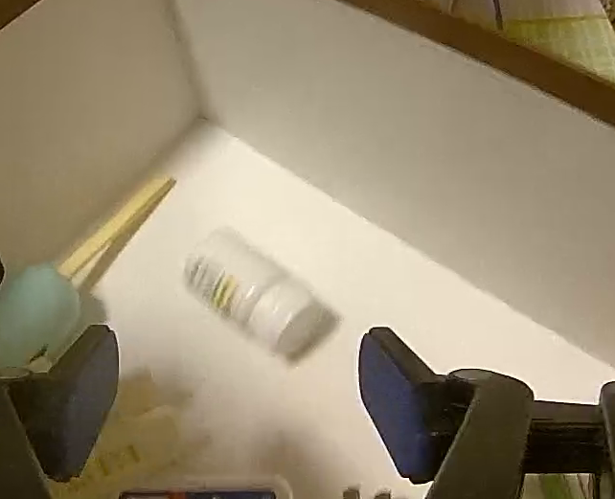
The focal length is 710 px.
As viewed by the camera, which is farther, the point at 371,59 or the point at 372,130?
the point at 372,130

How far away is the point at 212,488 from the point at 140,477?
4.4cm

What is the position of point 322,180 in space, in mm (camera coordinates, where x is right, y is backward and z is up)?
(6, -288, 28)

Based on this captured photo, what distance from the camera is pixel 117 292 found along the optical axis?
27.8 cm

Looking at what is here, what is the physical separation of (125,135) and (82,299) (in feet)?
0.231

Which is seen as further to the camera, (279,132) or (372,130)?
(279,132)

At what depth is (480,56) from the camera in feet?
0.593

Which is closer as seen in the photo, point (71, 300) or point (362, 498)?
point (362, 498)

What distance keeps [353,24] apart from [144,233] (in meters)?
0.134

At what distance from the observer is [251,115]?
29.1cm

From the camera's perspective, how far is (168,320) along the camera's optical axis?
0.884 feet

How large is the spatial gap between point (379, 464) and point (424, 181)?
3.79 inches

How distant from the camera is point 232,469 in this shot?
0.773 feet

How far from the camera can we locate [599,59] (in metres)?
0.327

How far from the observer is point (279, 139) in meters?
0.290

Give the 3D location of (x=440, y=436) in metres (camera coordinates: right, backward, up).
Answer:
(0.020, -0.101, -0.027)

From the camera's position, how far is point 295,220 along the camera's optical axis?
0.949 feet
